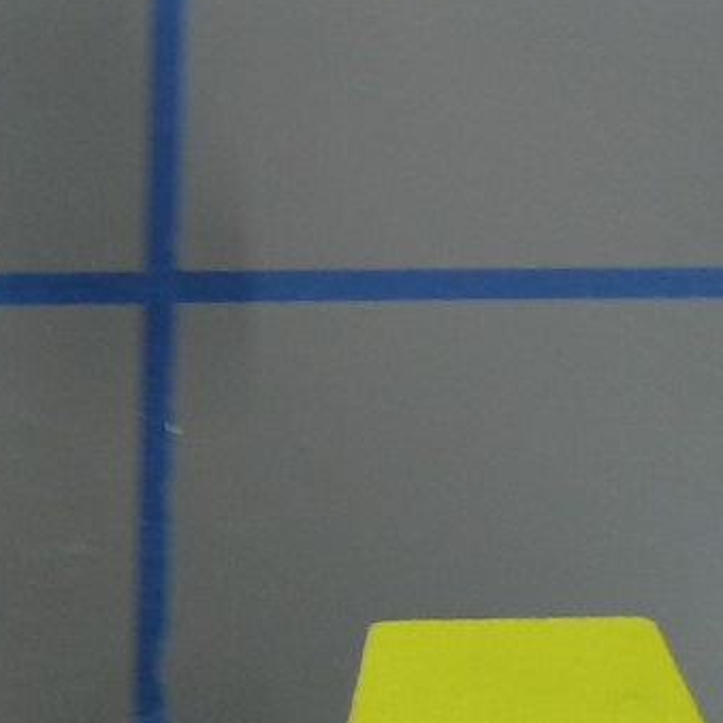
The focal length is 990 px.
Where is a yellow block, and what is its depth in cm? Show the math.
Pixel: (466, 702)
Edge pixels: (352, 703), (694, 703)
Span in pixels = 694 - 352 = 342 px
True span ~ 4.8 cm
Depth = focal length * true span / span in pixels = 990 * 4.8 / 342 = 13.9 cm
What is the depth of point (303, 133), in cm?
30.4
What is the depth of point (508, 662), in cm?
15.1
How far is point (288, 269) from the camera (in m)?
0.306
